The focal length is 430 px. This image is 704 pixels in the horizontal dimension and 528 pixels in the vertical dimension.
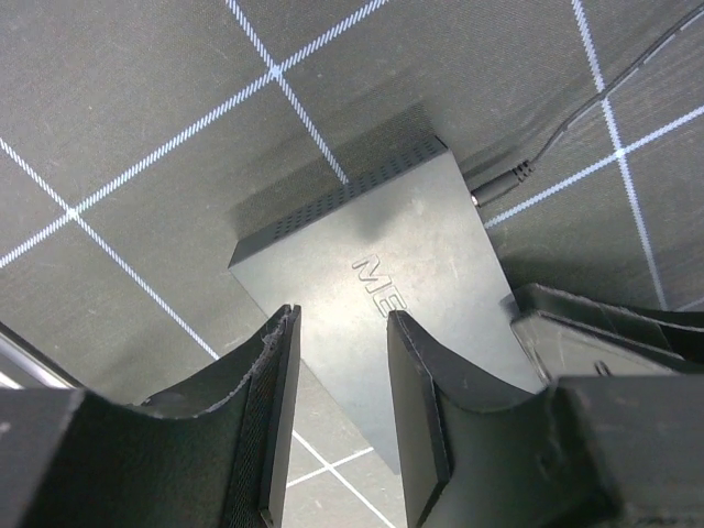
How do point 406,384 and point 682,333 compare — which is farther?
point 682,333

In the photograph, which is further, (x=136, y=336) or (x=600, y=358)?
(x=136, y=336)

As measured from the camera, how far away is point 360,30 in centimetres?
15.9

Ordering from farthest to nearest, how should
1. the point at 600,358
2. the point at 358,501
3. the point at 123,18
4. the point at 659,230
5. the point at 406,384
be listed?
the point at 358,501
the point at 659,230
the point at 600,358
the point at 123,18
the point at 406,384

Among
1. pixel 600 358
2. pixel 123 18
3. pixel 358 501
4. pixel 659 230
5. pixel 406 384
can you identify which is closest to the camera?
pixel 406 384

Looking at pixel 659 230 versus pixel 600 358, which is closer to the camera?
pixel 600 358

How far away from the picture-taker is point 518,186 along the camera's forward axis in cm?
19.2

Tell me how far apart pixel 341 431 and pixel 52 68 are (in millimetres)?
228

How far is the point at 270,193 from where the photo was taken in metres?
0.19

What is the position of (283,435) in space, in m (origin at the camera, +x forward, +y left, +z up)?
(0.108, 0.018, -0.043)

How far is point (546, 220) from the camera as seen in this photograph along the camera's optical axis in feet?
0.66

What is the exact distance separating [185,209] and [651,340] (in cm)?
21.8

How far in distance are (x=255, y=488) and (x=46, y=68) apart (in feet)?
0.56

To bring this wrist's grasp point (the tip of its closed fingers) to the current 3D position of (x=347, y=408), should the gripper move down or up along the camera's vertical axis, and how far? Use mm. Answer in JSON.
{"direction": "down", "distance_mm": 54}

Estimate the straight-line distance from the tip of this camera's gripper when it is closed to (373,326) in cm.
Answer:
4.7

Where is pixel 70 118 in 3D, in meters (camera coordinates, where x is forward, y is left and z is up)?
(0.168, 0.111, 0.058)

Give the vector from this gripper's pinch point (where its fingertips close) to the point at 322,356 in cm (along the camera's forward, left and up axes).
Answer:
(5.1, 1.1, -2.4)

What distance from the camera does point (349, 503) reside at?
29.6 cm

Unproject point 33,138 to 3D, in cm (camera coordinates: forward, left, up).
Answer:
(17.1, 12.8, 5.1)

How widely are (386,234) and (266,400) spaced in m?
0.10

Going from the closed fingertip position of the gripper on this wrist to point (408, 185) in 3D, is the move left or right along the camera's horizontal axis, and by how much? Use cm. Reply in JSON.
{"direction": "right", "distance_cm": 2.4}

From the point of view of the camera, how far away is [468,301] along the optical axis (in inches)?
7.43

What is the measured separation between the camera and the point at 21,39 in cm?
15.4

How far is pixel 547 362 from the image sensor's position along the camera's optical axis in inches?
7.32

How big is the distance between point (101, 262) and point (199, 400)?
0.16 metres

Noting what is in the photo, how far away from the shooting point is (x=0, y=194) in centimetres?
18.1

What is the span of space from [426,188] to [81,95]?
0.450ft
